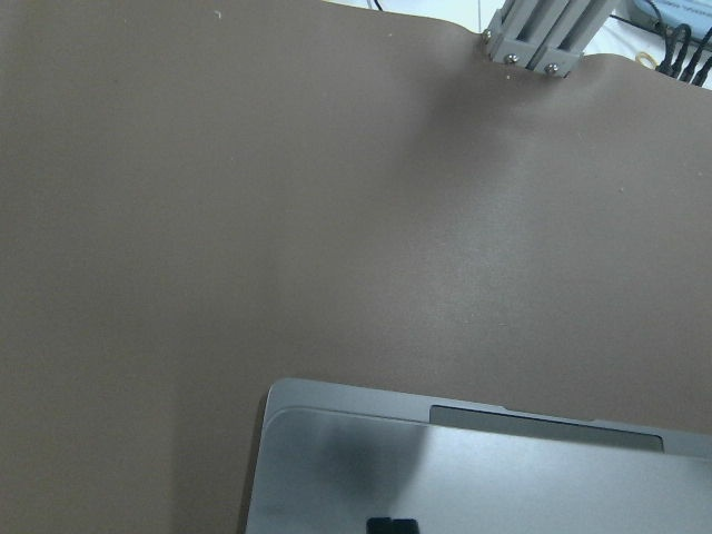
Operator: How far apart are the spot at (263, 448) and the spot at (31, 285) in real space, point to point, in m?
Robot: Straight line: 0.148 metres.
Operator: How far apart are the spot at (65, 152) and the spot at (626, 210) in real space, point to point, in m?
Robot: Straight line: 0.367 metres.
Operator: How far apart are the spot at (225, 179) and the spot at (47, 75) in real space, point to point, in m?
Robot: Straight line: 0.131 metres.
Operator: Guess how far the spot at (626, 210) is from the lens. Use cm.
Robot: 36.4 centimetres or so.
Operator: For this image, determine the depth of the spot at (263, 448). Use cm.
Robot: Around 25.2 centimetres.
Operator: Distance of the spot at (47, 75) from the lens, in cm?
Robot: Roughly 32.0 centimetres from the viewpoint.
